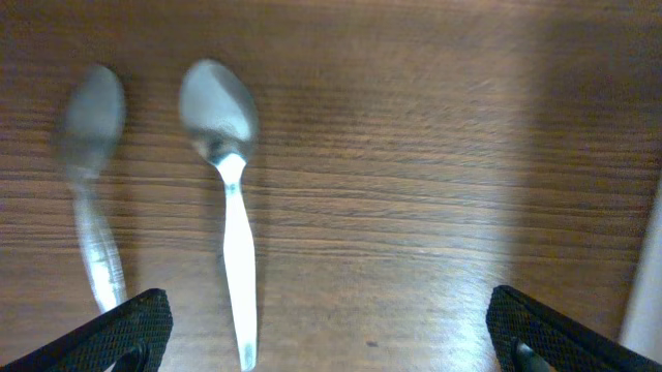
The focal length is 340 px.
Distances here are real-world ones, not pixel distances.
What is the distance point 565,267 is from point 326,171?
0.391 feet

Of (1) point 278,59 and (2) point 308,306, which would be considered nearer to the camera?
(1) point 278,59

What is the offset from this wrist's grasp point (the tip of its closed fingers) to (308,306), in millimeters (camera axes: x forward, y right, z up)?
(59, -10, -21)

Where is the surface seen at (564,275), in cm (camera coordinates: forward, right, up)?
(15.5, 10.8, -4.1)

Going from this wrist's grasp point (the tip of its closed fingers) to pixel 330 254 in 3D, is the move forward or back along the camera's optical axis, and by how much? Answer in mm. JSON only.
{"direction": "forward", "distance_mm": 54}

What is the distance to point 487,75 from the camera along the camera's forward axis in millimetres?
133

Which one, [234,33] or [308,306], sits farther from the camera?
[308,306]

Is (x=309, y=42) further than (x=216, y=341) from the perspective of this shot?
No

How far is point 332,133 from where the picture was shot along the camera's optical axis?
0.14 meters

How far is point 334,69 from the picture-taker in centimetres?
13.1

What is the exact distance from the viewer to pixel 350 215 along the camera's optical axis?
14.5 cm

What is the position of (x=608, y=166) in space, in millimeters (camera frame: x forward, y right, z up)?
(143, 119, 9)

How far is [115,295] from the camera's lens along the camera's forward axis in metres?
0.14

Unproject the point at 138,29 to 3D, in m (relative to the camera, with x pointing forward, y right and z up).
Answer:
(0.127, -0.074, 0.060)

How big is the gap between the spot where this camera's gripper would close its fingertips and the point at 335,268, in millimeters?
56

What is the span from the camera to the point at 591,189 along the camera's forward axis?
14.6 centimetres

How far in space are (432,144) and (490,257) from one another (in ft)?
0.20

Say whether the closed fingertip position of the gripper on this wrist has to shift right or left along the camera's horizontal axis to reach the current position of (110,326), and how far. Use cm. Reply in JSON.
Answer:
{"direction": "left", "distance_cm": 4.6}

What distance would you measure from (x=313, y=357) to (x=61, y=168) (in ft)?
0.45

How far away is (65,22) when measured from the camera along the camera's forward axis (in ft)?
0.41

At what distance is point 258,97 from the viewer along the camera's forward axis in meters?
0.13

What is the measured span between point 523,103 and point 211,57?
0.13 meters

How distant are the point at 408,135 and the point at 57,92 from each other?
14.0cm

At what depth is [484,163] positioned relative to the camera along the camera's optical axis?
0.464 feet

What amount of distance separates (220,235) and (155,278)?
0.04 meters
